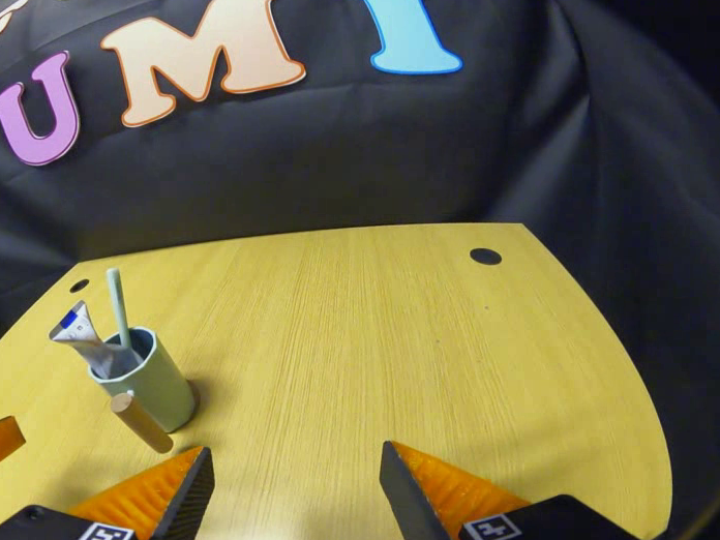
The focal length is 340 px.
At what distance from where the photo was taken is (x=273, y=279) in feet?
1.624

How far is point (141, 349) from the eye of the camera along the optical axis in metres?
0.269

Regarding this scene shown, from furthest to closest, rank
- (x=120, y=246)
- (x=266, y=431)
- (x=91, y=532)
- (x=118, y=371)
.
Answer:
(x=120, y=246), (x=266, y=431), (x=118, y=371), (x=91, y=532)

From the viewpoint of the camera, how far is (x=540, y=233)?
2.153 ft

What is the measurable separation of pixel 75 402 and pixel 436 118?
770mm

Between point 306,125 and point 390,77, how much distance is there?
7.43 inches

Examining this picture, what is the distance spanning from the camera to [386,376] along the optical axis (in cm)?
31.9

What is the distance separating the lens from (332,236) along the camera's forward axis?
0.614 metres

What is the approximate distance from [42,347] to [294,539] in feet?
1.780

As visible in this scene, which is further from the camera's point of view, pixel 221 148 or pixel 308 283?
pixel 221 148

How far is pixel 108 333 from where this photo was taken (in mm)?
392

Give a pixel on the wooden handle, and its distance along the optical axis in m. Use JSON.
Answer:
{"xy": [141, 422], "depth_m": 0.193}

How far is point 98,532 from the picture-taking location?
0.038 m

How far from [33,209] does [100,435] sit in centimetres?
70.3

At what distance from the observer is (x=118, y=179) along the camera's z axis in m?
0.540

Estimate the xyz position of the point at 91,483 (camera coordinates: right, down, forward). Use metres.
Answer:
(-0.259, 0.237, 0.179)

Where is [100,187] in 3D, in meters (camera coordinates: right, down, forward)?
(-0.539, -0.231, 0.539)

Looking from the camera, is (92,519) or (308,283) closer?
(92,519)
